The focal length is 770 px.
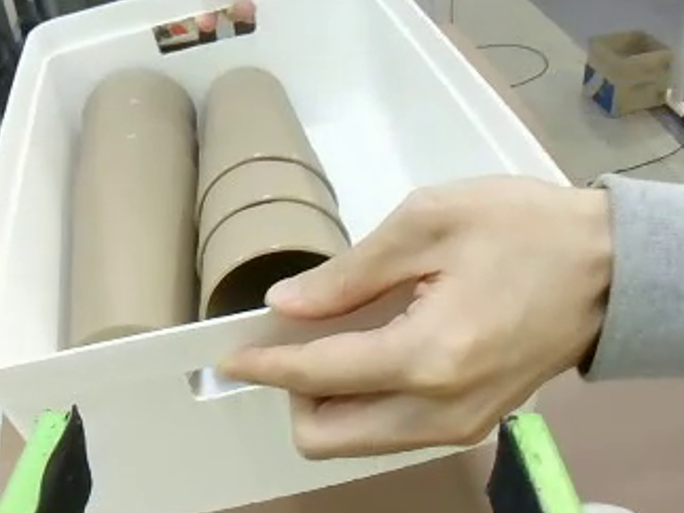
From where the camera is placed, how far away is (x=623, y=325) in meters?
0.247

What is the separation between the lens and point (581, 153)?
2374 mm

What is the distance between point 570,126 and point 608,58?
0.265 meters

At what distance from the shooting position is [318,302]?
260 millimetres

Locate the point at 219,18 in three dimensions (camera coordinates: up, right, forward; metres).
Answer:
(0.184, -0.093, 0.564)

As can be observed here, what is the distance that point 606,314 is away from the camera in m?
0.244

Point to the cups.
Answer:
[132,187]

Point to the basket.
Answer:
[198, 450]

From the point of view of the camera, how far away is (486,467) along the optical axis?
55.6 cm

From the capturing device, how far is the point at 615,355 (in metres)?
0.253

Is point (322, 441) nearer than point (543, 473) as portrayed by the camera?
No

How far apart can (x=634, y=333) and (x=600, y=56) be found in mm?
2416

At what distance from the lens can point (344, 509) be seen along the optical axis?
0.534m

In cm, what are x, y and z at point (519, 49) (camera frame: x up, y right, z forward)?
(80.7, 72.2, 290.9)

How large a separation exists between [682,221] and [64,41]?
46.8cm

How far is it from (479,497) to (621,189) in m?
0.347

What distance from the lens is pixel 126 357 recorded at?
11.27 inches

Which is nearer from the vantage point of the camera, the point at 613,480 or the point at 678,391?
the point at 613,480
